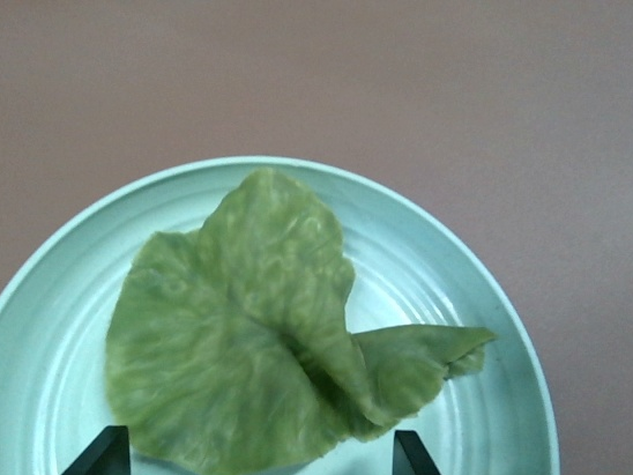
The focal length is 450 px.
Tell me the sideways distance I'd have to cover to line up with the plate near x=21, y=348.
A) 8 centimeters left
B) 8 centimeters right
A
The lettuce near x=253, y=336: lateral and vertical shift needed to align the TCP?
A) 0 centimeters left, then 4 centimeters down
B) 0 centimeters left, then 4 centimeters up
B
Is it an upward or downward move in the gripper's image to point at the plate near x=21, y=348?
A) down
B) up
B
